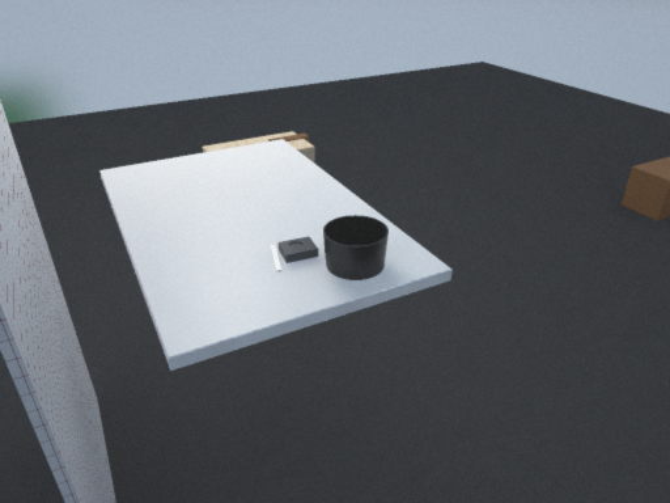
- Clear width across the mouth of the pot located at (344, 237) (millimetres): 124 mm
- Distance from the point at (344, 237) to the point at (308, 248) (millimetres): 82 mm
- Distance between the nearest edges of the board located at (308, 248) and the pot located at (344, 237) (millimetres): 20 mm
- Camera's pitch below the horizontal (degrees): 31°
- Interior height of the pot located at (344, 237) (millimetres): 74 mm
